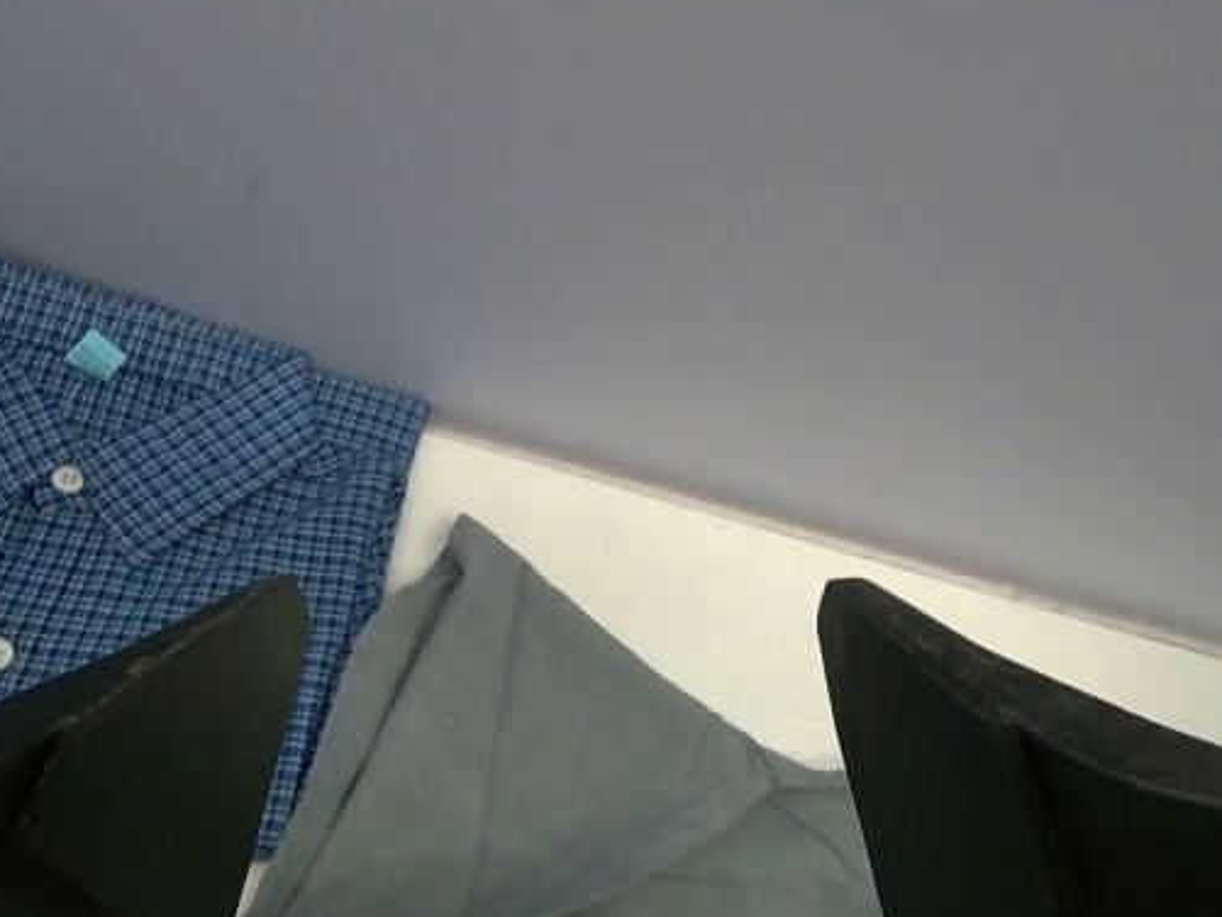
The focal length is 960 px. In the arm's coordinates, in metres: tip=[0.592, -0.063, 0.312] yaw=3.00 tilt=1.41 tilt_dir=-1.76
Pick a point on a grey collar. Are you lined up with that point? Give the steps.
Grey collar: at (540, 796)
Going straight down, the gripper lands at: (394, 859)
Error right in the picture ~ 0.059 m
Error up in the picture ~ 0.028 m
Picture right, in the arm's axes = (cos(yaw), sin(yaw)) = (cos(3.00), sin(3.00)) = (-0.990, 0.141)
Picture up, in the arm's axes = (-sin(yaw), cos(yaw)) = (-0.141, -0.990)
Move = error right * picture right + error up * picture up = 0.059 * (-0.990, 0.141) + 0.028 * (-0.141, -0.990) = (-0.062, -0.019) m
Goal = tip + move = (0.592, -0.063) + (-0.062, -0.019) = (0.530, -0.082) m
Distance to move = sqrt((-0.062)**2 + (-0.019)**2) = 0.065 m
Lined up (within 0.02 m)? 0.065 >= 0.02, so no
